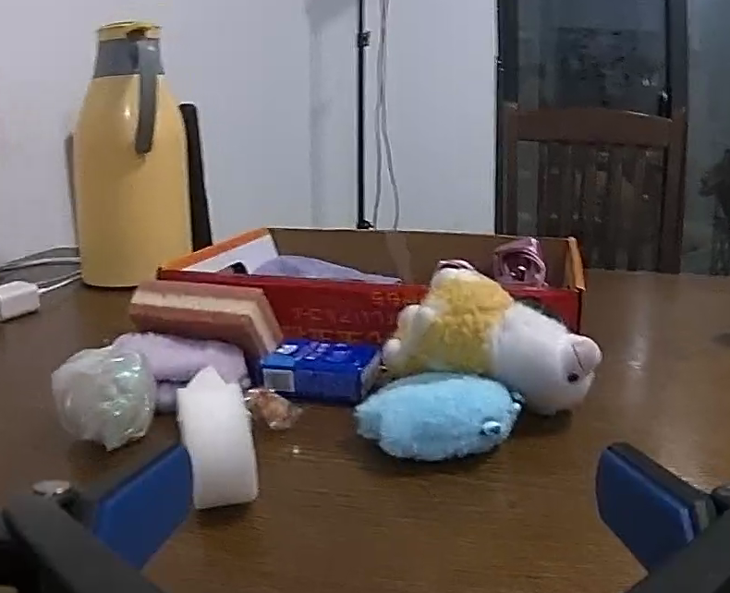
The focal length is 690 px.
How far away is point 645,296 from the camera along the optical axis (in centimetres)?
69.7

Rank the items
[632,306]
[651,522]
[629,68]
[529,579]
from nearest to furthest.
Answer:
[651,522]
[529,579]
[632,306]
[629,68]

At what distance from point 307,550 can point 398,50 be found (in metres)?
2.028

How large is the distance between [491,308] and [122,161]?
1.682 ft

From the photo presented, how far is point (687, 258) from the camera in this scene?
7.148 ft

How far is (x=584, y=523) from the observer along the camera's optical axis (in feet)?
0.995

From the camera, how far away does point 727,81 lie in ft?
6.451

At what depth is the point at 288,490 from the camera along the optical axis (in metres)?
0.343

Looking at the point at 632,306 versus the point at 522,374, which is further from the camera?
the point at 632,306

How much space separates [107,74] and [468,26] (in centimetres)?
156.9

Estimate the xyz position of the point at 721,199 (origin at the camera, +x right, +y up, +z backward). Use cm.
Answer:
(120.2, 33.0, -208.2)

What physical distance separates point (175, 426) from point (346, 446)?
0.115 m

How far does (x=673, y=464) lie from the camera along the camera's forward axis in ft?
1.154

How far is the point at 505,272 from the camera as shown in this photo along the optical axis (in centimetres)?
64.0

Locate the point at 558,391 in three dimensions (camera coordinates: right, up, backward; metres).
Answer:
(0.114, -0.056, -0.393)

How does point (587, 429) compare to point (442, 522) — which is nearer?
point (442, 522)

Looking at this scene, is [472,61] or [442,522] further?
[472,61]

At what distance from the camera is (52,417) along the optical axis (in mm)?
426

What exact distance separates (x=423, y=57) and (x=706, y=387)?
1.838 m

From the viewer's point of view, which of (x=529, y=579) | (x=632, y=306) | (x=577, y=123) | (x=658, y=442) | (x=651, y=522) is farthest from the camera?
(x=577, y=123)

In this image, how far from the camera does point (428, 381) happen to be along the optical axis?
394 millimetres

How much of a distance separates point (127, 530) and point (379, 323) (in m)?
0.384

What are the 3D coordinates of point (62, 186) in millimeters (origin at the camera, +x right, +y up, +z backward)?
(-517, 186, -1078)
